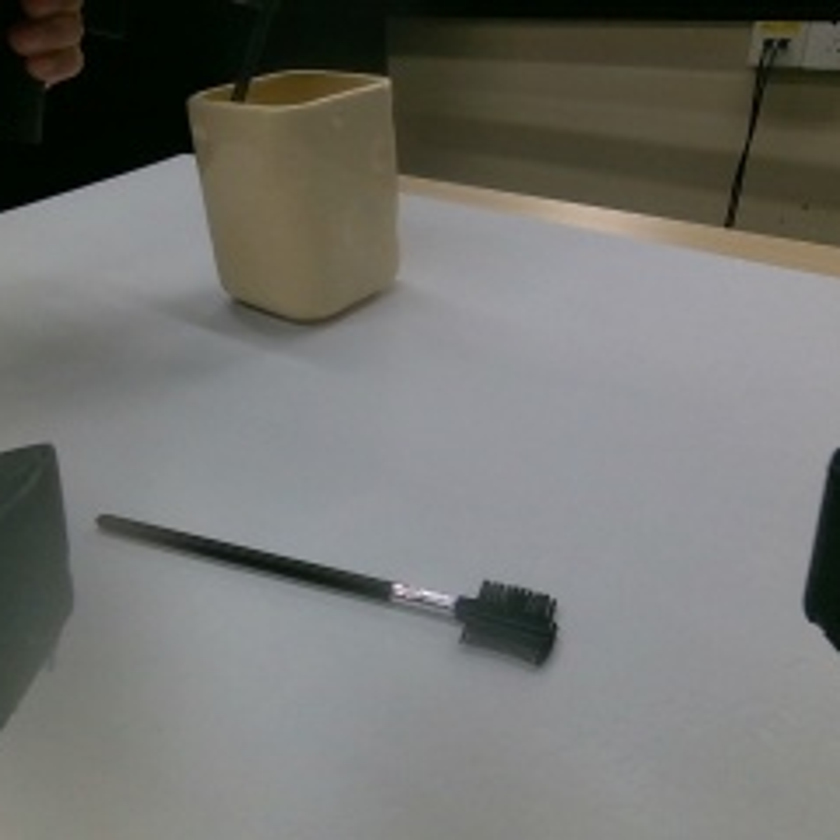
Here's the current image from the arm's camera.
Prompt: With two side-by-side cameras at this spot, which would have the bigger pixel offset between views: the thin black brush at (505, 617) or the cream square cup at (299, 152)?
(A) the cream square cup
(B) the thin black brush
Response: (B)

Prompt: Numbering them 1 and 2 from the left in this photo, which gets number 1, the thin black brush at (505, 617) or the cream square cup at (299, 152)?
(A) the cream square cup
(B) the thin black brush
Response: (A)

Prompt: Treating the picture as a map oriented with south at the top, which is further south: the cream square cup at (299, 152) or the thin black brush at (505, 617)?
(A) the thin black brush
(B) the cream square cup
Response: (B)

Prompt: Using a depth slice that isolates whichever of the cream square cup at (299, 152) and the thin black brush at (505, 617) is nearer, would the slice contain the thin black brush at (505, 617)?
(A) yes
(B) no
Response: (A)

